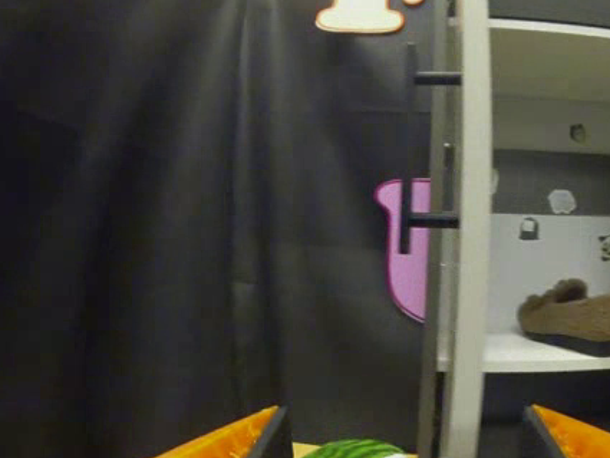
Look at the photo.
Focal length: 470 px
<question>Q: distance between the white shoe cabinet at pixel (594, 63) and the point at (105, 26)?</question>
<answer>67.8 centimeters</answer>
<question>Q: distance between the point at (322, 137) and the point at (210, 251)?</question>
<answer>30.9 centimeters</answer>
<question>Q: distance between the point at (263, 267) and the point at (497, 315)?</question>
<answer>41.8 centimeters</answer>
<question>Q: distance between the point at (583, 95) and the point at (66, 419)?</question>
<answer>93.5 centimeters</answer>
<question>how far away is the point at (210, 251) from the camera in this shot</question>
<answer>75.8 centimeters</answer>
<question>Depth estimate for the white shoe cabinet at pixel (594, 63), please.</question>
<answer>50.9 centimeters</answer>
